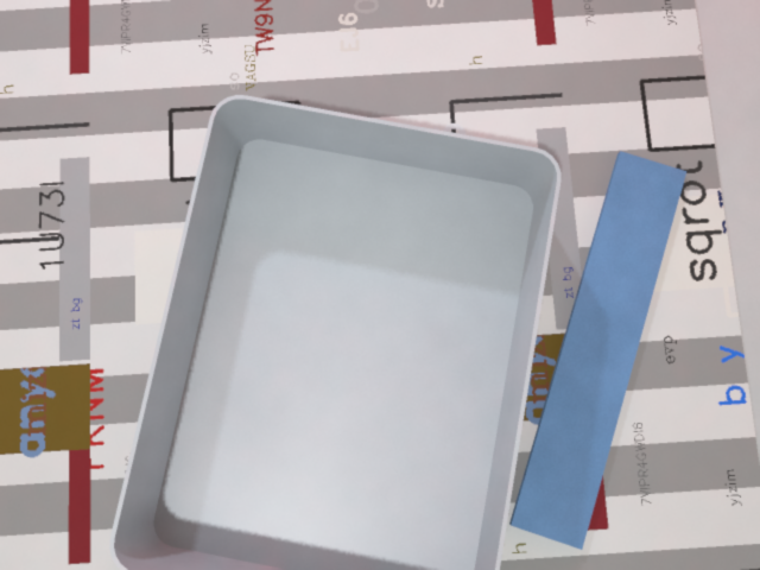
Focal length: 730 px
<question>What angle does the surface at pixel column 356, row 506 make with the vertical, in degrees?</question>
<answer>90</answer>
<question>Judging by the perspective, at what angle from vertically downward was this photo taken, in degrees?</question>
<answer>9</answer>
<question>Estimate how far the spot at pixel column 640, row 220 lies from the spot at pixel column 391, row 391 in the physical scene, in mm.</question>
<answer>147</answer>
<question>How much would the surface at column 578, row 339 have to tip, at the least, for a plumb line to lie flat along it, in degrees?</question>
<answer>90</answer>
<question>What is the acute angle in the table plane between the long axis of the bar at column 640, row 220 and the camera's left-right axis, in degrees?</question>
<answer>72</answer>
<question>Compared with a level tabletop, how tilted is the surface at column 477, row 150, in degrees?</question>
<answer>90</answer>
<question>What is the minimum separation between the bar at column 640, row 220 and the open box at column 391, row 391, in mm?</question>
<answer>11</answer>
